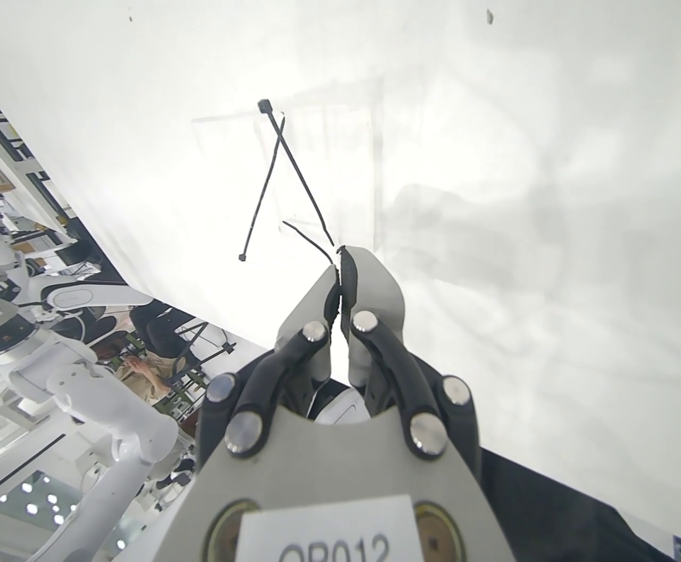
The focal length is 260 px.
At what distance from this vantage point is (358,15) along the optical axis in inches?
4.17

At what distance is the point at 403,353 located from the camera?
7.7 cm

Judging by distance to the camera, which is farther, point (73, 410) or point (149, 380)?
point (149, 380)

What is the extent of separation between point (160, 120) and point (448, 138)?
0.247m

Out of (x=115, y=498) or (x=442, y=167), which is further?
(x=115, y=498)

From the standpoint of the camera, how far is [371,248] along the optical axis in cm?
16.8

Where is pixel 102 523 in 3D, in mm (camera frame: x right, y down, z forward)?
(-505, 530, 482)

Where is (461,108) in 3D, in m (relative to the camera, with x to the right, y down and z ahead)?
(0.051, -0.071, 0.105)

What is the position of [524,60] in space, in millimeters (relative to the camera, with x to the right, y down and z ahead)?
(67, -77, 88)

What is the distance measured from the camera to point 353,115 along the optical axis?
12.9 cm

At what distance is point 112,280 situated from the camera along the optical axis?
4.933ft

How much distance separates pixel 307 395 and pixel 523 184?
0.415 ft

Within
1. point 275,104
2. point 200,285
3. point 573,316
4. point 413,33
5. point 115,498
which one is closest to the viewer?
point 413,33

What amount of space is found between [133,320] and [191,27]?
7.725ft

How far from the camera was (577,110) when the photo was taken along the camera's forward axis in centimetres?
8.8

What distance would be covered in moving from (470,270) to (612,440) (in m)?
0.140

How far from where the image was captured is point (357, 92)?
12.2 centimetres

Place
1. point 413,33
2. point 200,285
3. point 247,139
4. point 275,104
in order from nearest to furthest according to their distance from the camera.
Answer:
point 413,33, point 275,104, point 247,139, point 200,285

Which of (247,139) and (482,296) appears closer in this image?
(482,296)

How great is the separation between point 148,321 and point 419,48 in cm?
240.8

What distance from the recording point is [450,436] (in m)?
0.060

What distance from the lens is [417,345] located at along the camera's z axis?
19.2 cm

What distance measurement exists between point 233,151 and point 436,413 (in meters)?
0.212
